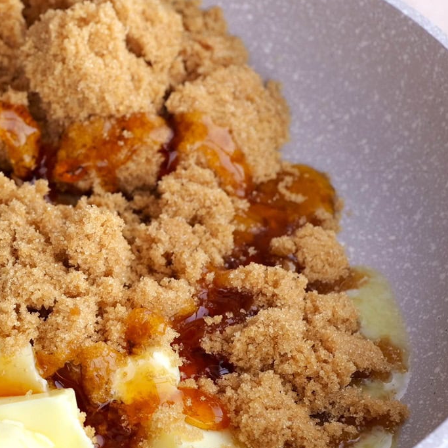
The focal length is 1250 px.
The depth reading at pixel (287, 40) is 41.7 centimeters.
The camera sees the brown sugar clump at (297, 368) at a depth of 32.9 centimeters.
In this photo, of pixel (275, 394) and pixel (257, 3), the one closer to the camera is pixel (275, 394).
